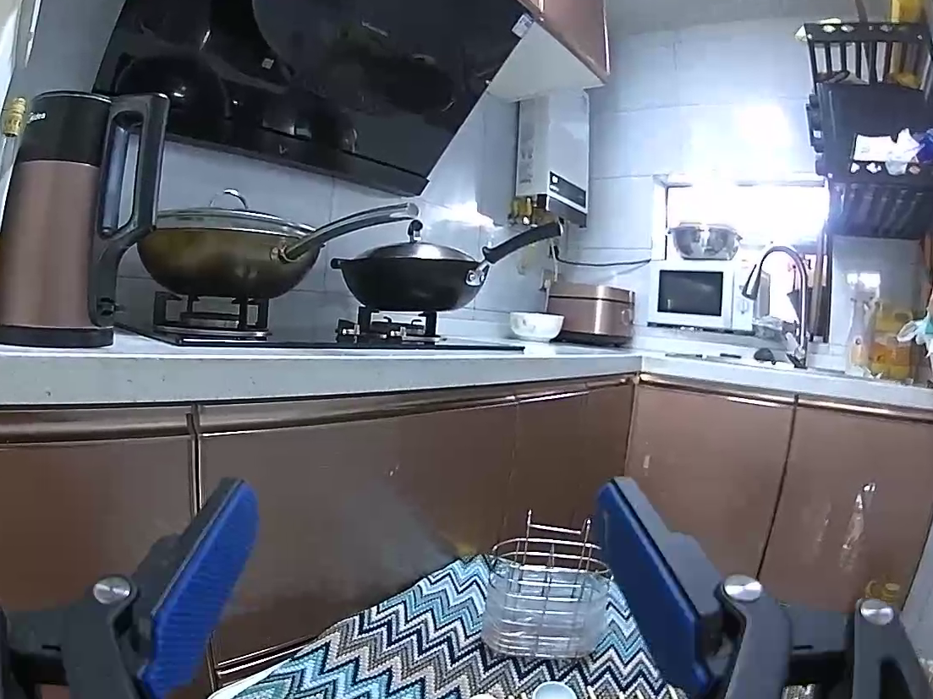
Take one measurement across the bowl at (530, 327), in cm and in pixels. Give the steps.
Actual size: about 17.1 cm
Edge pixels: (510, 325), (561, 328)
Size in pixels = sqrt((561 - 510)^2 + (328 - 325)^2) = 51 px
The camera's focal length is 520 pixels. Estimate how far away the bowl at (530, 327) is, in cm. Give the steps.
Depth = focal length * actual size / size in pixels = 520 * 17.1 / 51 = 174.4 cm
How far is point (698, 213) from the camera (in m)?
1.77
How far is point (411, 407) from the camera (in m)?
0.70
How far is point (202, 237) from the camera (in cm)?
67.0
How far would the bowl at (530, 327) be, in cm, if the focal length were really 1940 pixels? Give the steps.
Depth = focal length * actual size / size in pixels = 1940 * 17.1 / 51 = 650.5 cm
